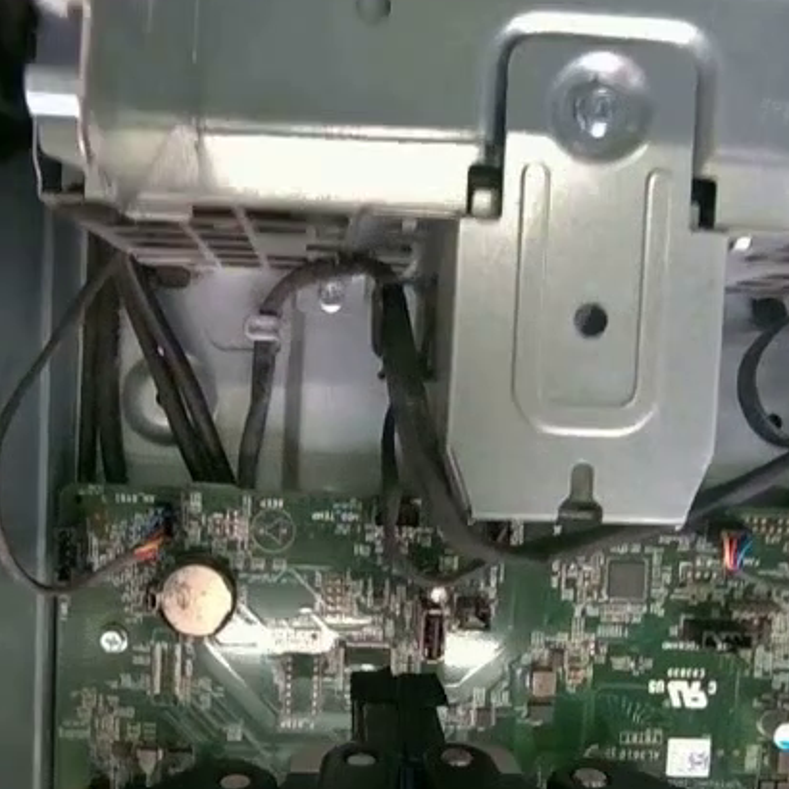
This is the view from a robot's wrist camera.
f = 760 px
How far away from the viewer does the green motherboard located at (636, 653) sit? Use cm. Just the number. 22.3
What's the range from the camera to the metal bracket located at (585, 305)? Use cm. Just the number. 13.4
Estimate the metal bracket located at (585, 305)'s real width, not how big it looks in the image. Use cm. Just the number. 4.9
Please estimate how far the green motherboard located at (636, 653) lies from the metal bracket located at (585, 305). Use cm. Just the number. 13.3
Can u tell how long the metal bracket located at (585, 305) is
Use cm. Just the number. 8.3
